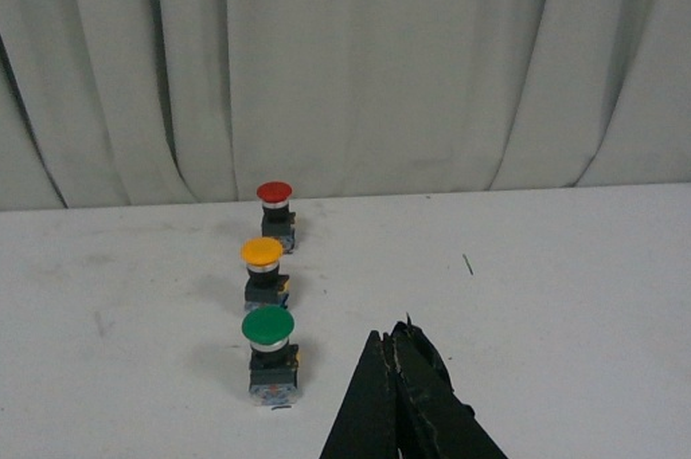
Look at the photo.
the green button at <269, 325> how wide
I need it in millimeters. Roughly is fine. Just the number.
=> 38
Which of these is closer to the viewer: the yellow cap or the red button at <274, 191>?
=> yellow cap
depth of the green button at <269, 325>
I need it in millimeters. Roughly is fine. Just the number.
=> 387
